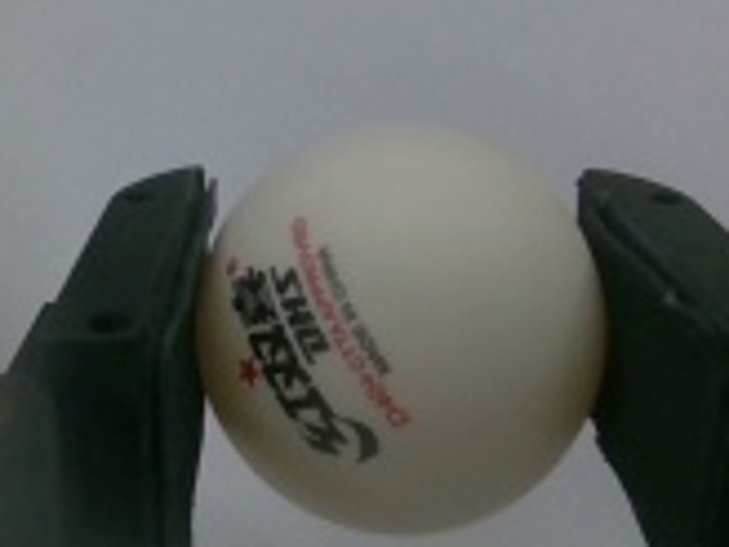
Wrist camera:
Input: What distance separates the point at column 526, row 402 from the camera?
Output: approx. 3.3 inches
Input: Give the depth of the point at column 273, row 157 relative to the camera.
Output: approx. 9.4 inches
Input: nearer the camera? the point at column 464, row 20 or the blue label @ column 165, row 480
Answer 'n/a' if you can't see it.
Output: n/a
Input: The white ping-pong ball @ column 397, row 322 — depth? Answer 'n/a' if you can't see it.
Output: approx. 3.1 inches
